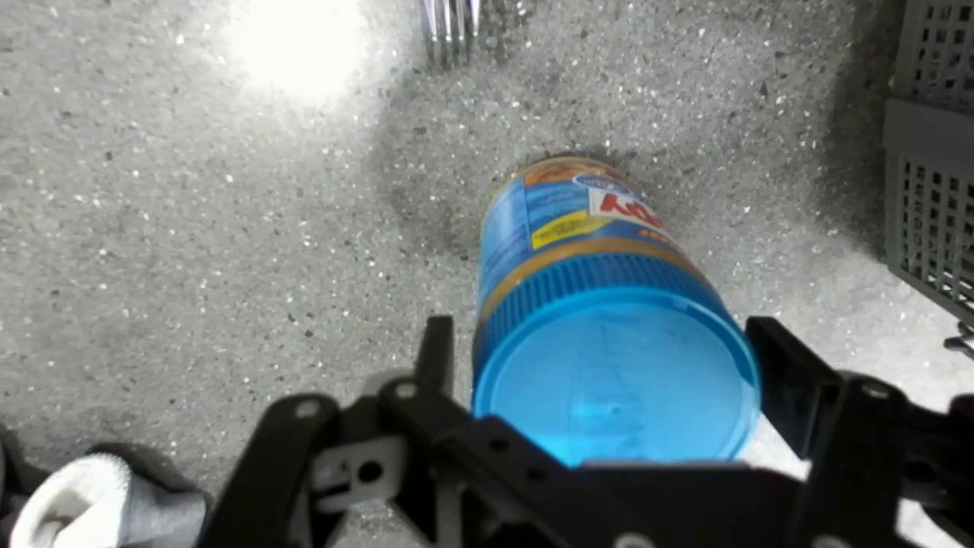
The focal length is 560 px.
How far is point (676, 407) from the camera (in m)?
0.142
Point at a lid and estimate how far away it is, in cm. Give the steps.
Position in the image: (617, 377)
Edge pixels: (478, 380), (756, 369)
Span in pixels = √((756 - 478)² + (380 - 369)²) = 278 px
Actual span ≈ 6.8 cm
Depth = focal length · actual span / span in pixels = 560 · 6.8 / 278 = 13.7 cm
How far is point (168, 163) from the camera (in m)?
0.238
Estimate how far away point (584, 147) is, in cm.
23.4
